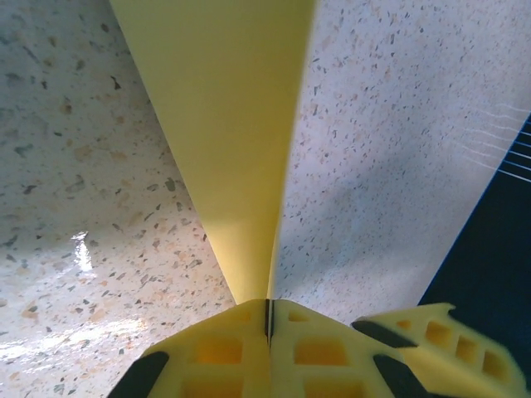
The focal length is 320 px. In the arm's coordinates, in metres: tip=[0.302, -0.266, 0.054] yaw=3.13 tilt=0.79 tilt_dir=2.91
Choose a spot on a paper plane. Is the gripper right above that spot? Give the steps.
Paper plane: pixel (224, 124)
Where the gripper would land: (187, 242)
Gap right in the image ~ 0.019 m
Gap up in the image ~ 0.040 m
Image right, in the arm's axes = (cos(yaw), sin(yaw)) = (cos(3.13), sin(3.13)) = (-1.000, 0.012)
Image up, in the arm's axes = (-sin(yaw), cos(yaw)) = (-0.012, -1.000)
Move = gap right * image right + gap up * image up = 0.019 * (-1.000, 0.012) + 0.040 * (-0.012, -1.000) = (-0.019, -0.040) m
Target = tip + move = (0.302, -0.266) + (-0.019, -0.040) = (0.283, -0.306) m
Length of the move = sqrt((-0.019)**2 + (-0.040)**2) = 0.044 m
Lined up (within 0.02 m)? 0.044 >= 0.02, so no
